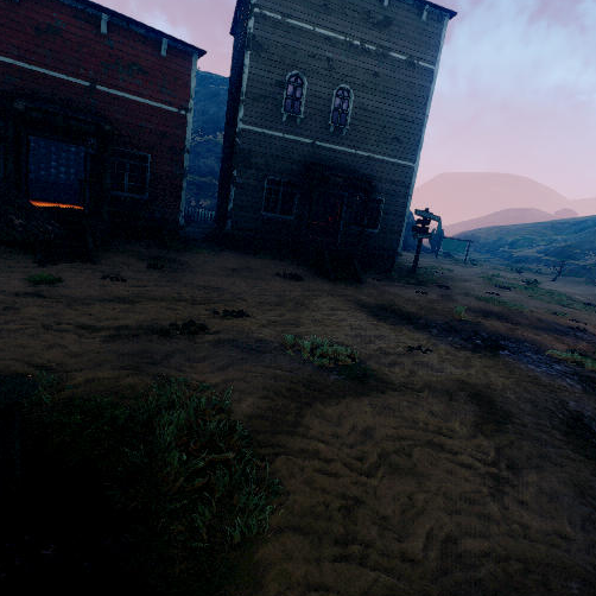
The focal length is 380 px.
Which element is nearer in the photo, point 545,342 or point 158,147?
point 545,342

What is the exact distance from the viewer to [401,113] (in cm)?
1615

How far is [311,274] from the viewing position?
45.2 feet

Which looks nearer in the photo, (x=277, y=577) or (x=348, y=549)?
(x=277, y=577)

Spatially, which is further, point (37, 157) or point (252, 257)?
point (37, 157)

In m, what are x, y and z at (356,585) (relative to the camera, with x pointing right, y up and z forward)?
(0.36, -1.74, 2.29)

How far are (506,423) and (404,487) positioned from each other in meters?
2.12

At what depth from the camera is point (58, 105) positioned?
36.8ft

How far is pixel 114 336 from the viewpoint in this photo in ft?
17.6

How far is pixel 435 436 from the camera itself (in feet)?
13.2

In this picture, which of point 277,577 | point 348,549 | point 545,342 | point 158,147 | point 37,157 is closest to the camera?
point 277,577

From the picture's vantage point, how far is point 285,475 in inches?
125

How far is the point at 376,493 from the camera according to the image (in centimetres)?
312

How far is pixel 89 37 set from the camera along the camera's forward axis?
11.6 meters

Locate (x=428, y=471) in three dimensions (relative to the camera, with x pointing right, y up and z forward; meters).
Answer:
(1.21, -1.61, 3.50)

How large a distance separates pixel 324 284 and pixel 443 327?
445 centimetres

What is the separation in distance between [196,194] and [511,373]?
3288 centimetres

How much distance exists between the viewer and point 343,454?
356 centimetres

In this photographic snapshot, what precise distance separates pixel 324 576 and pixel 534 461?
2806mm

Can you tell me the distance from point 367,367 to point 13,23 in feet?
43.7

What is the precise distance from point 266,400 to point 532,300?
1681 cm

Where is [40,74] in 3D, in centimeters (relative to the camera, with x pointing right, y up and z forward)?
(-745, 650, 1125)

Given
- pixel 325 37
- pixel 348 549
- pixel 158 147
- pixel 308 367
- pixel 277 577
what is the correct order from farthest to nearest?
pixel 325 37 → pixel 158 147 → pixel 308 367 → pixel 348 549 → pixel 277 577
